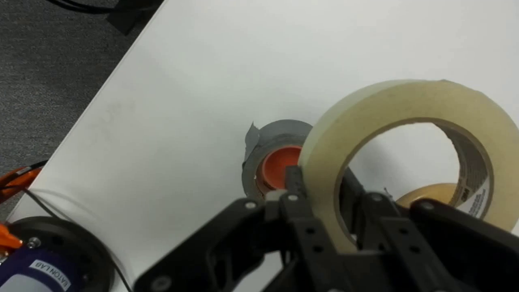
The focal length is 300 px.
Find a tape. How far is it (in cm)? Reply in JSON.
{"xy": [285, 133], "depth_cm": 29.8}
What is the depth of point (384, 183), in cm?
36.7
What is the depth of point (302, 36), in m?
0.308
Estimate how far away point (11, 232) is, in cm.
38.2
